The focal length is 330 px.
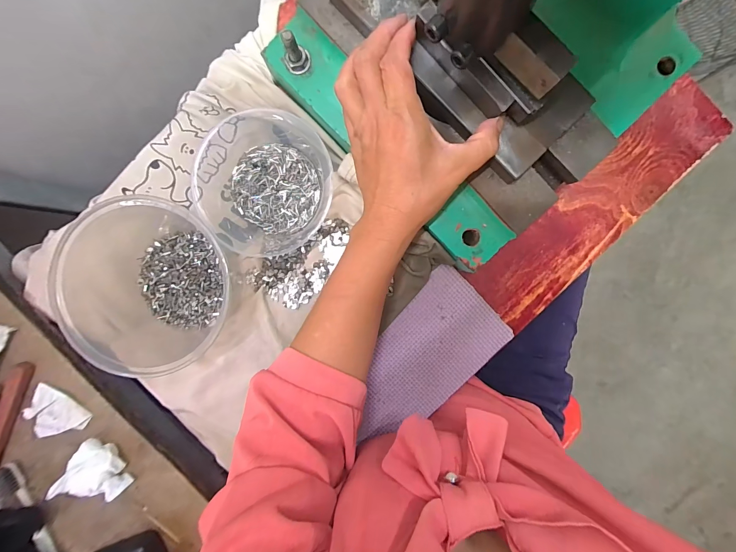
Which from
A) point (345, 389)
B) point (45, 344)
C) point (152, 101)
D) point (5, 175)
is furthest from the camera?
point (152, 101)

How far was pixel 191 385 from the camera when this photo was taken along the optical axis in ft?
1.09

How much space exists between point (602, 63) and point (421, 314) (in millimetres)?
262

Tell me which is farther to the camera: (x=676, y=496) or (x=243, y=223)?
(x=676, y=496)

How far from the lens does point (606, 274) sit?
1053mm

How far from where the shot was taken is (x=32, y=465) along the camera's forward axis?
1.030 ft

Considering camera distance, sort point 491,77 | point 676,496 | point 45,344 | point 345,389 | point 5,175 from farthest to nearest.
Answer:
point 676,496, point 5,175, point 45,344, point 345,389, point 491,77

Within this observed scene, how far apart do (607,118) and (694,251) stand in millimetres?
1183

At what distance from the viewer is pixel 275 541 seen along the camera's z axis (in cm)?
19.4

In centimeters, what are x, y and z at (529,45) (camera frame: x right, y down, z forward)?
(8.9, -12.8, 18.2)

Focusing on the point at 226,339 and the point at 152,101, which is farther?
the point at 152,101

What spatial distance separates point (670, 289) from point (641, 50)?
1.16 metres

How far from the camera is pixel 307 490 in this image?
221 mm

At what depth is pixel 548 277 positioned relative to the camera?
0.34 m

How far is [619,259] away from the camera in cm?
104.9

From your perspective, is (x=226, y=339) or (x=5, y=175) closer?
(x=226, y=339)

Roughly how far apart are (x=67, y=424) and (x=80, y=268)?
0.468 feet

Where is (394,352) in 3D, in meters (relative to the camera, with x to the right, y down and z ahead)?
(0.028, 0.078, 0.341)

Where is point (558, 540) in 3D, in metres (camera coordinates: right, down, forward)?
(0.098, 0.136, 0.170)

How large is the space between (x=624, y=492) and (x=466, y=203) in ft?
4.47

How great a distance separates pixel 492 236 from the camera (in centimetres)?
28.3

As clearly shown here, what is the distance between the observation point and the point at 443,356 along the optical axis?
13.46 inches

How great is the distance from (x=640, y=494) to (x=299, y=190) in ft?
4.87
